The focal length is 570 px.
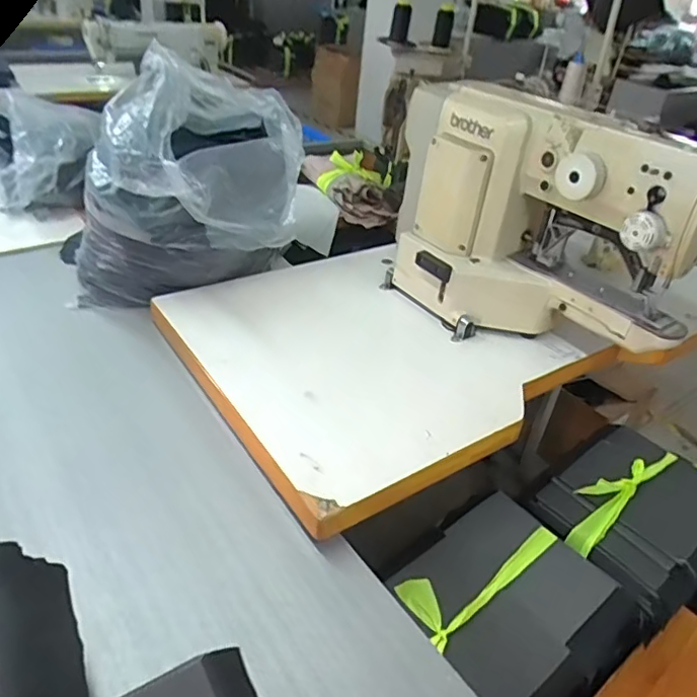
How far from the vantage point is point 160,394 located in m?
0.90

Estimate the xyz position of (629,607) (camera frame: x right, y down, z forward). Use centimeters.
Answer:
(40.8, 37.6, 83.2)

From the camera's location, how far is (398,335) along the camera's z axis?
1057 millimetres

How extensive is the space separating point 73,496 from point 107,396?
184 millimetres

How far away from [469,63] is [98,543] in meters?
1.49

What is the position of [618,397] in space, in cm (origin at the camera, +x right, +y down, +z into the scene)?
(81.0, 14.7, 171.9)

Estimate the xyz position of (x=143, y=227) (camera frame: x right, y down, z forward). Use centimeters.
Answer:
(-35.2, -20.8, 98.3)

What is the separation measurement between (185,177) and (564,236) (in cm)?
60.3

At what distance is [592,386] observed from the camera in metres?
1.70

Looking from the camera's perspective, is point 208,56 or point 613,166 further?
point 208,56

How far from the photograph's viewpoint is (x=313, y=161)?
1651 mm

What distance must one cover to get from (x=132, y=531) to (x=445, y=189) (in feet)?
2.31

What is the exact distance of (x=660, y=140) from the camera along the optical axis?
30.25 inches

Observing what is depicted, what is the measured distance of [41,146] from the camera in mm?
1269

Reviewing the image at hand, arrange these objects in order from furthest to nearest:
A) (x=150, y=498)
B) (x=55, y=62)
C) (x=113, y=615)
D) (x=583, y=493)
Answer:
(x=55, y=62)
(x=583, y=493)
(x=150, y=498)
(x=113, y=615)

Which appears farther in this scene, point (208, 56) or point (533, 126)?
point (208, 56)

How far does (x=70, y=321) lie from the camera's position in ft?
3.35

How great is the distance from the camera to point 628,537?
899 millimetres

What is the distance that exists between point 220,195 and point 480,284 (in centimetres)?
47.0

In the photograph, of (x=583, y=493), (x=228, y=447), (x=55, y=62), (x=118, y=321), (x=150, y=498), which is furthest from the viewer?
(x=55, y=62)

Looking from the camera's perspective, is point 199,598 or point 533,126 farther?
point 533,126

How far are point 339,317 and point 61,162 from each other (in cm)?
75.6

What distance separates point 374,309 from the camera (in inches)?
43.25
